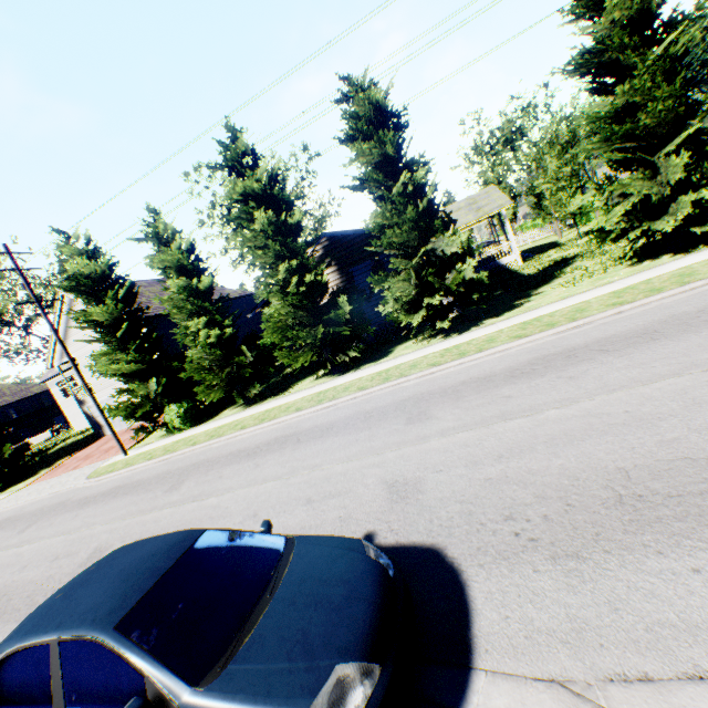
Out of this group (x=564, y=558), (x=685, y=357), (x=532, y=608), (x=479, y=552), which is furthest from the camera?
(x=685, y=357)

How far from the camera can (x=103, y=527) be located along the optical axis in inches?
404

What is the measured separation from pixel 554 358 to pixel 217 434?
42.3 feet

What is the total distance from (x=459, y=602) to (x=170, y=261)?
1781cm

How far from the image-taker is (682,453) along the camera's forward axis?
14.0 feet

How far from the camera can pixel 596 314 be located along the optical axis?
9758 mm

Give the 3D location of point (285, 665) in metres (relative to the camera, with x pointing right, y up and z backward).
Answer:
(-0.50, -2.28, -2.60)

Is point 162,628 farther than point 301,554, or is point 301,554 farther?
point 301,554

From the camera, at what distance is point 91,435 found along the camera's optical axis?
3061cm

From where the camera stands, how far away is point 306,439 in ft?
33.3

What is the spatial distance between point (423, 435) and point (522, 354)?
13.4ft

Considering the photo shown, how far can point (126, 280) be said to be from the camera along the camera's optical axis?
19.9 meters

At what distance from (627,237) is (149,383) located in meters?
23.0

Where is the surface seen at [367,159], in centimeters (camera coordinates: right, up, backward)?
(53, 739, -1347)

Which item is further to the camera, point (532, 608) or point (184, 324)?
point (184, 324)

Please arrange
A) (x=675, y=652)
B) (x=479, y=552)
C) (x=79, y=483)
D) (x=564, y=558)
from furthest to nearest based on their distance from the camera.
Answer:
(x=79, y=483) > (x=479, y=552) > (x=564, y=558) > (x=675, y=652)

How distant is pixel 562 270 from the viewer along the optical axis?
17.9 metres

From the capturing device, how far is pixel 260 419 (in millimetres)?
14297

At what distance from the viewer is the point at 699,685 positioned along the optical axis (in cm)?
239

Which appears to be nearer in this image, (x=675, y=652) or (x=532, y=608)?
(x=675, y=652)

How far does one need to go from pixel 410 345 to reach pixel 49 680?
14601mm

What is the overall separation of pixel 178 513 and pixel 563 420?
8934 millimetres

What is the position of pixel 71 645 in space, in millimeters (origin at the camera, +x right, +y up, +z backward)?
(-2403, -2478, -3010)
